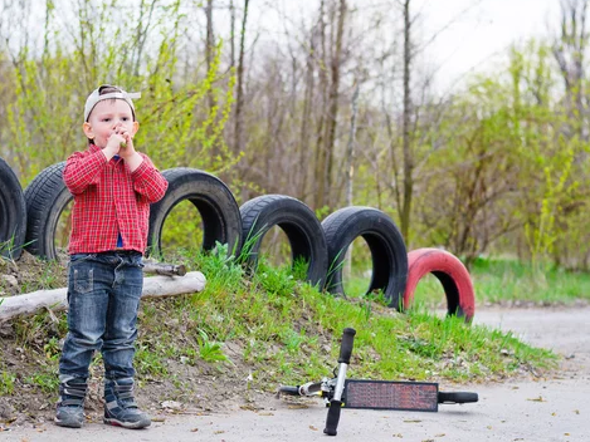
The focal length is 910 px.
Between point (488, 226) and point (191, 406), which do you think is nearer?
point (191, 406)

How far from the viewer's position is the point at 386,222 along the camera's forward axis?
29.8 ft

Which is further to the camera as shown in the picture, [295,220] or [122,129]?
[295,220]

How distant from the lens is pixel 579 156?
20.8m

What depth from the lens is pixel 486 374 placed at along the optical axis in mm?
7438

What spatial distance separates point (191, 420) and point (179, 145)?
6.33 metres

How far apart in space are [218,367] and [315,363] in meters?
0.84

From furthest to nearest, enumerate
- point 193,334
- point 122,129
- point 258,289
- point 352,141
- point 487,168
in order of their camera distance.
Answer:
point 487,168, point 352,141, point 258,289, point 193,334, point 122,129

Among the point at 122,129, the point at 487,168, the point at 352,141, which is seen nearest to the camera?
the point at 122,129

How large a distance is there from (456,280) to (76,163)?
5.93 metres

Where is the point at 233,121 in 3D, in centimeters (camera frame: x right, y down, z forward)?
(-109, -177, 1603)

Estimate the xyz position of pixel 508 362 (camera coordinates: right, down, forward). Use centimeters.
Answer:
(187, 124, 804)

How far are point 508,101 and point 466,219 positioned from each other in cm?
368

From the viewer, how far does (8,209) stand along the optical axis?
259 inches

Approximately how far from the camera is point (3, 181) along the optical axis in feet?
21.4

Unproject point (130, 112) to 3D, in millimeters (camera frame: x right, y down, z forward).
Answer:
(-894, -591, 4898)

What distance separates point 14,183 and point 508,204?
16.2 m

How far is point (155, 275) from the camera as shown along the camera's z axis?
6330mm

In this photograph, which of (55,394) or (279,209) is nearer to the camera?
(55,394)

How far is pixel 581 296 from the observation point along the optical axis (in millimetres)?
16458

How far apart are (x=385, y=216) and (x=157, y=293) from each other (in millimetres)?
3527

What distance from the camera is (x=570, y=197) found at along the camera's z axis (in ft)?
66.8

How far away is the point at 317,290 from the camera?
8.05 metres
